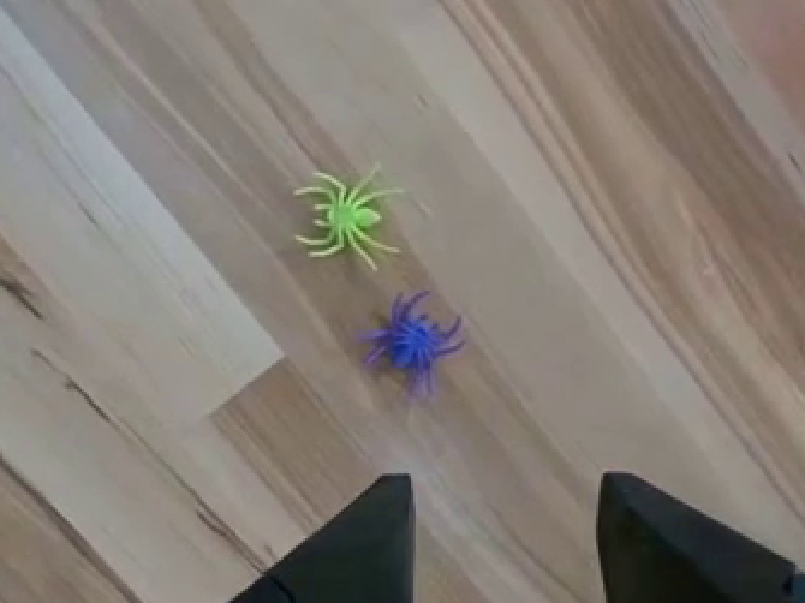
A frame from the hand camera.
[request] Along the approach vector, what's the offset from the TCP to the yellow-green spider at pixel <347, 217>? Reply in plain English.
[reply] 15.1 cm ahead.
[request] Would you say the yellow-green spider at pixel <347, 217> is left or right of the gripper? Reply in plain English.
[reply] The yellow-green spider at pixel <347, 217>? left.
